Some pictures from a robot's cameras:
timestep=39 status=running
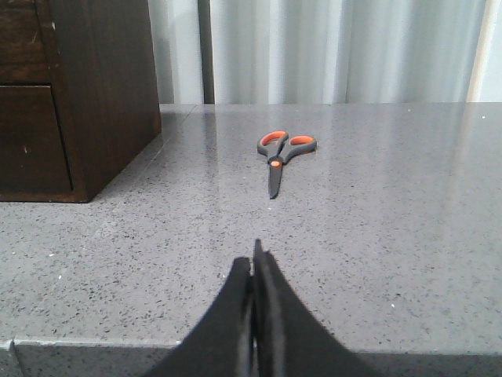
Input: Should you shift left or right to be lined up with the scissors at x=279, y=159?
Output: right
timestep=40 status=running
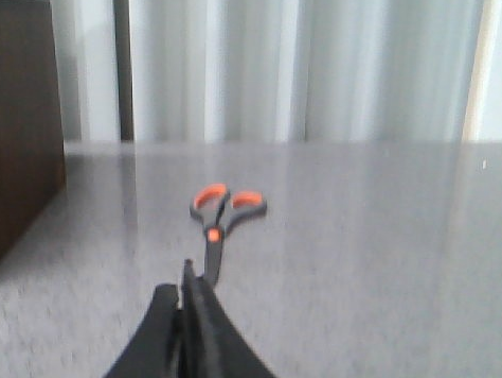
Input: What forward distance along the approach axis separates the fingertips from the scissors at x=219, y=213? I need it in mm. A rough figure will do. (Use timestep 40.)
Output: 381 mm
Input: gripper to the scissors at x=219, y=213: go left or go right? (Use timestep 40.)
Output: right
